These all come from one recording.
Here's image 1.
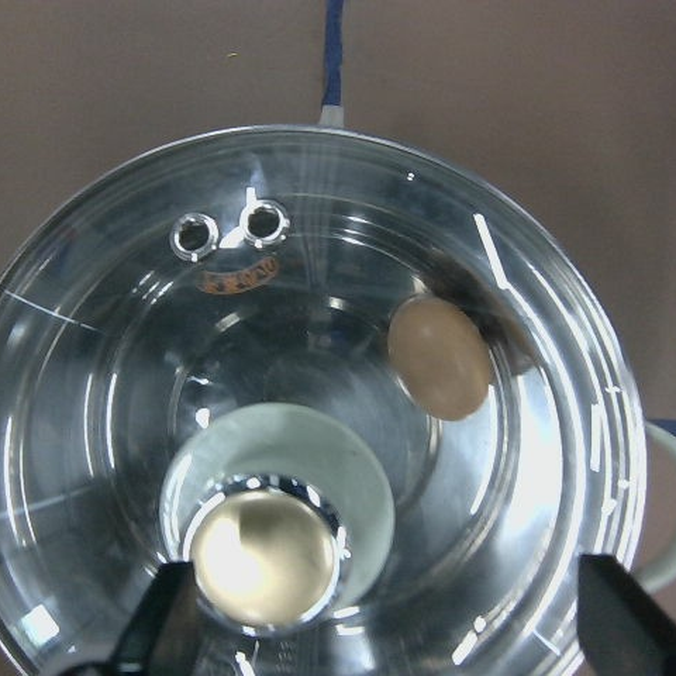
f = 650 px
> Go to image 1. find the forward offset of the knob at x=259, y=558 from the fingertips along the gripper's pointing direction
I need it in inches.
0.5 inches.
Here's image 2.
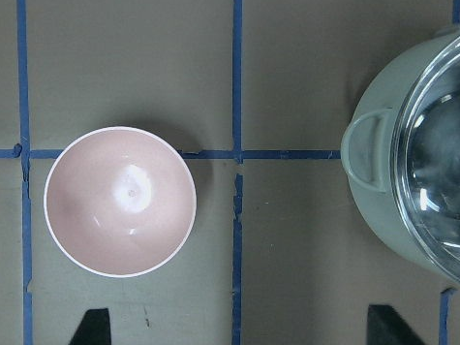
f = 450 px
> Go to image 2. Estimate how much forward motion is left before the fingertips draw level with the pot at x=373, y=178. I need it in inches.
9.7 inches.
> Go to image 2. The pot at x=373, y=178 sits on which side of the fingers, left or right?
Right.
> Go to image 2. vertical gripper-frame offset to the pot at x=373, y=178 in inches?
Up by 0.6 inches.
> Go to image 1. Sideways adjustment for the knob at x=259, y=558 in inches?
Left by 1.2 inches.
